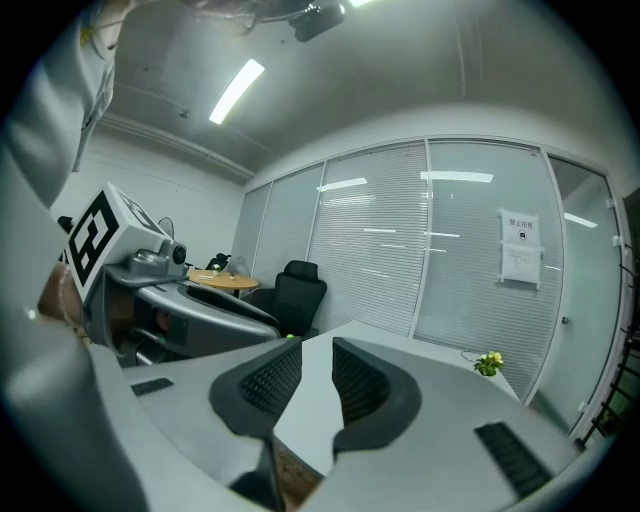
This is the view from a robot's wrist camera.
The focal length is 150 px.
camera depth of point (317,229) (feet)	4.9
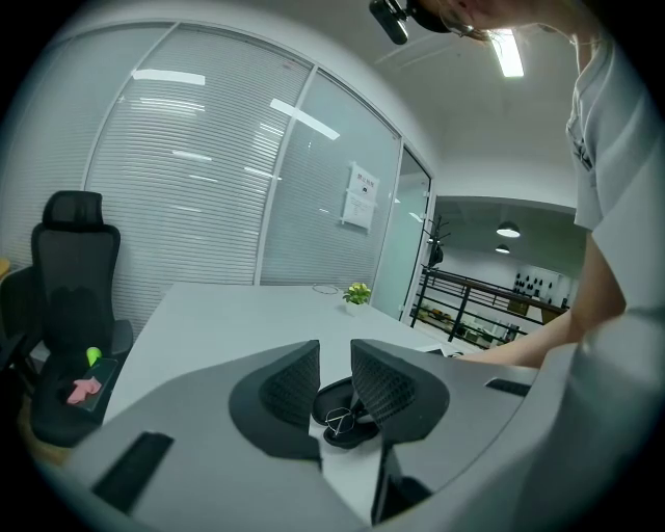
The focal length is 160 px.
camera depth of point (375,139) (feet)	3.7
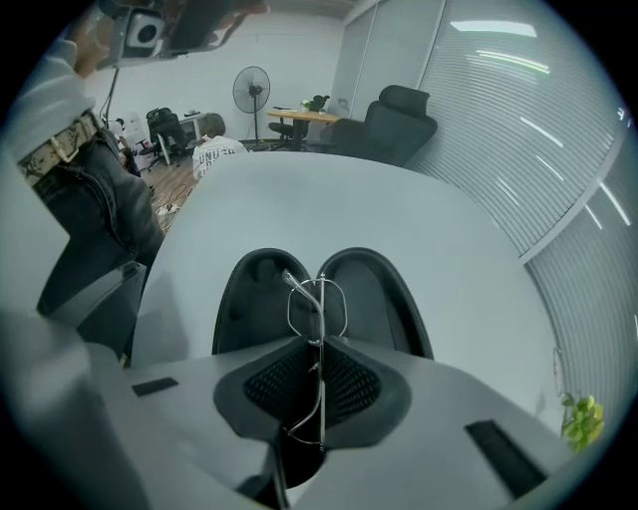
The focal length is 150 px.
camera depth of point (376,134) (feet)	2.6
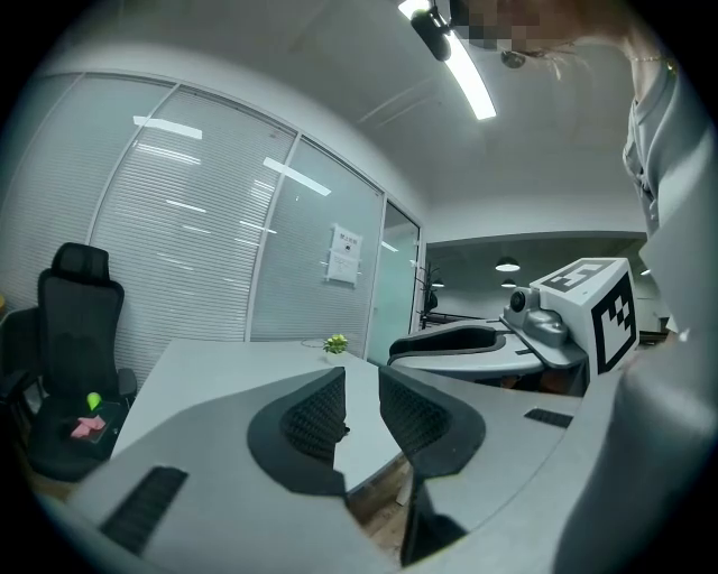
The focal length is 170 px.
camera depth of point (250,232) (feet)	3.0
